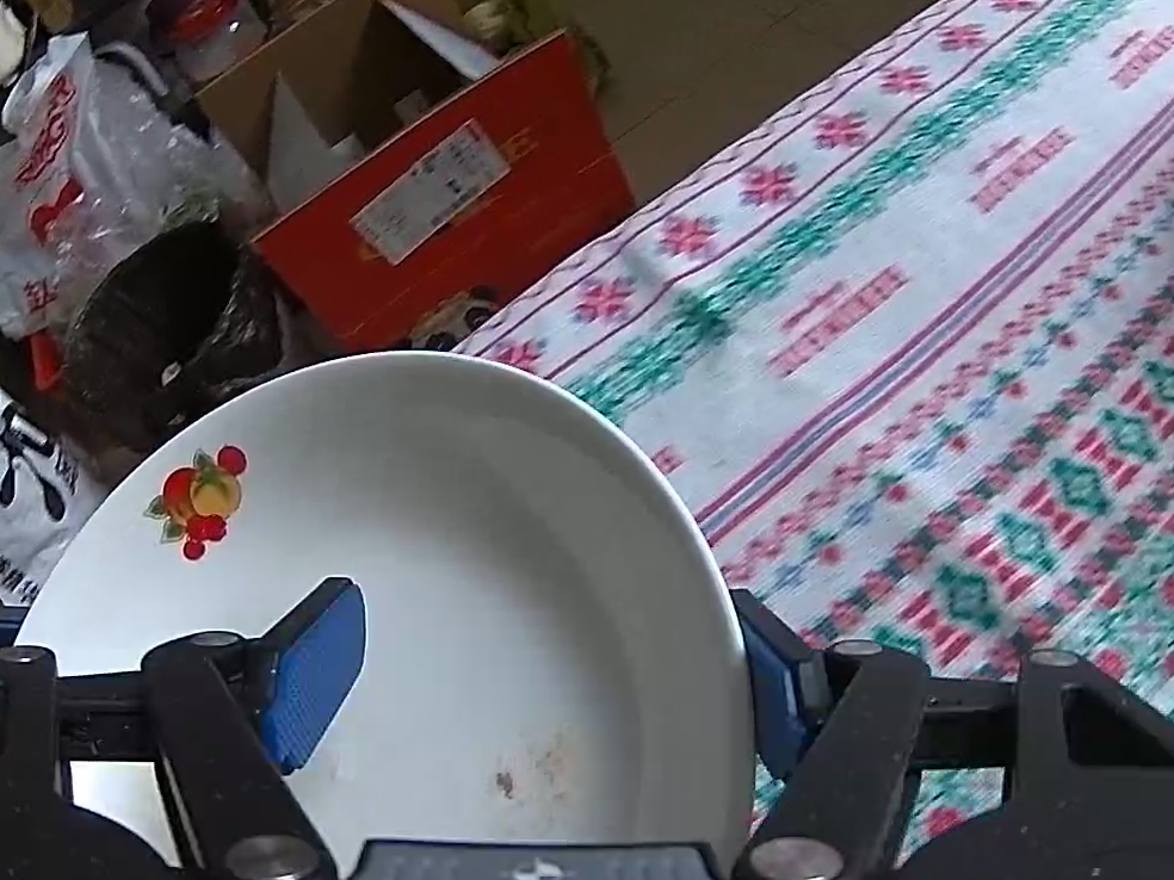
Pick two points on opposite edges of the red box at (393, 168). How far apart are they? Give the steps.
True span ≈ 30.5 cm
Edge pixels: (268, 261), (571, 39)
Span in the image = √((571 − 268)² + (261 − 39)²) = 376 px
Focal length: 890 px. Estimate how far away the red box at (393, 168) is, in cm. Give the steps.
Depth = focal length × true span / span in the image = 890 × 30.5 / 376 = 72.2 cm
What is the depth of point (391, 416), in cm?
18.0
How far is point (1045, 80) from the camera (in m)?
0.216
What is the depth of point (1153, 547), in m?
0.147
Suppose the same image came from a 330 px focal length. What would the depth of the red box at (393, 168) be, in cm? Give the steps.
Depth = focal length × true span / span in the image = 330 × 30.5 / 376 = 26.8 cm
